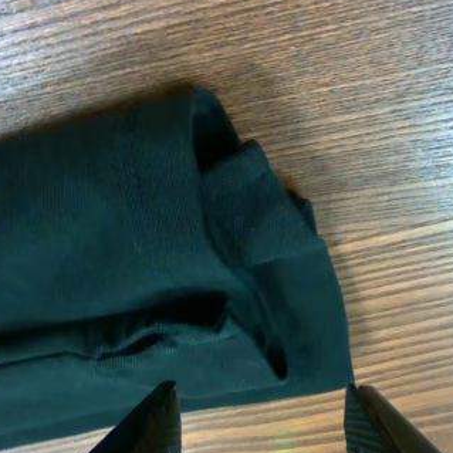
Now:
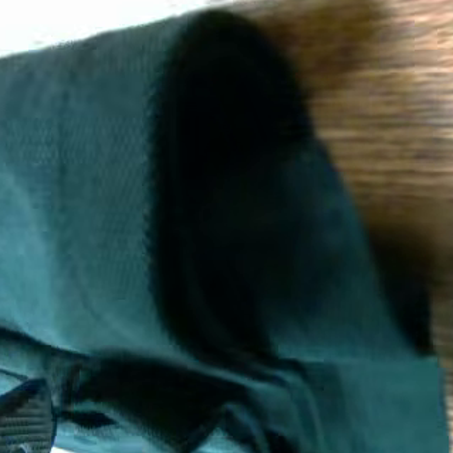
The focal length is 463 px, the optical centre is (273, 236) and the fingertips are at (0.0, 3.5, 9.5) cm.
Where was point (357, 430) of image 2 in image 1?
[292, 311]
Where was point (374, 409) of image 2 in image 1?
[299, 292]
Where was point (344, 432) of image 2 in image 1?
[284, 316]
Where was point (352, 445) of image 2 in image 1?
[291, 324]
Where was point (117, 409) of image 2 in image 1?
[165, 324]
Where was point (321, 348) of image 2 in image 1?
[268, 249]
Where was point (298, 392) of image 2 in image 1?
[256, 292]
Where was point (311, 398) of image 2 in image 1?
[263, 296]
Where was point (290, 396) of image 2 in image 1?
[252, 292]
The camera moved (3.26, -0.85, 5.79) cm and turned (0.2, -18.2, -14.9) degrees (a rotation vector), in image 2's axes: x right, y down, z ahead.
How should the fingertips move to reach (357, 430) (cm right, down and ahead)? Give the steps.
Same point in image 1: (292, 311)
Lens distortion: small
Without the rotation = (292, 311) rotated by (-0.2, 18.2, 14.9) degrees = (423, 340)
Disparity in y = 340 - 430 = -90 px
Pixels from centre = 340 - 236 = 104 px
Depth = (focal length × move down - pixels from centre × move ahead) / disparity = (463 × (-0.85) - 104 × 5.79) / (-90) = (-393.55 - 602.16) / (-90) = -995.71 / (-90) = 11.1 cm
Right of the camera = (x - centre x) × depth / focal length = (357 - 273) × 11.1 / 463 = 2.0 cm
Down from the camera = (y - centre y) × depth / focal length = (430 - 236) × 11.1 / 463 = 4.7 cm
From the fingertips = (right, down, depth) - fingertips = (2.0, 4.7, 11.1) - (0.0, 3.5, 9.5) = (2.0, 1.2, 1.6) cm
Between the fingers? maybe
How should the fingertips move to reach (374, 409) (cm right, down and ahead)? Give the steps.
Same point in image 1: (299, 292)
Lens distortion: small
Without the rotation = (299, 292) rotated by (-0.2, 18.2, 14.9) degrees = (436, 323)
Disparity in y = 323 - 409 = -86 px
Pixels from centre = 323 - 236 = 87 px
Depth = (focal length × move down - pixels from centre × move ahead) / disparity = (463 × (-0.85) - 87 × 5.79) / (-86) = (-393.55 - 503.73) / (-86) = -897.28 / (-86) = 10.4 cm
Right of the camera = (x - centre x) × depth / focal length = (374 - 273) × 10.4 / 463 = 2.3 cm
Down from the camera = (y - centre y) × depth / focal length = (409 - 236) × 10.4 / 463 = 3.9 cm
From the fingertips = (right, down, depth) - fingertips = (2.3, 3.9, 10.4) - (0.0, 3.5, 9.5) = (2.3, 0.4, 0.9) cm
Between the fingers? maybe
